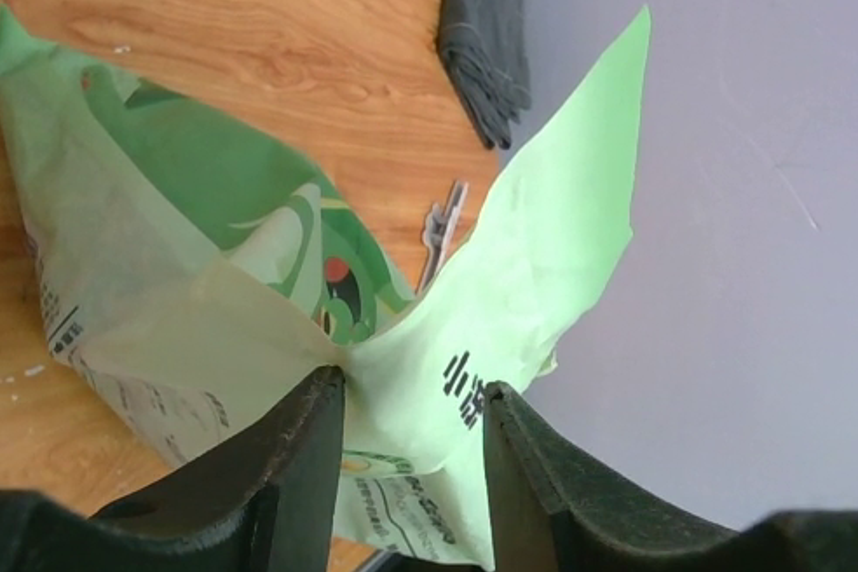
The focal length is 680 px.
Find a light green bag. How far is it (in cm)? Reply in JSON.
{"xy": [208, 269], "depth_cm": 18.7}
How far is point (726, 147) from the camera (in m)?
0.728
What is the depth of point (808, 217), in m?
0.702
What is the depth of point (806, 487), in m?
0.732
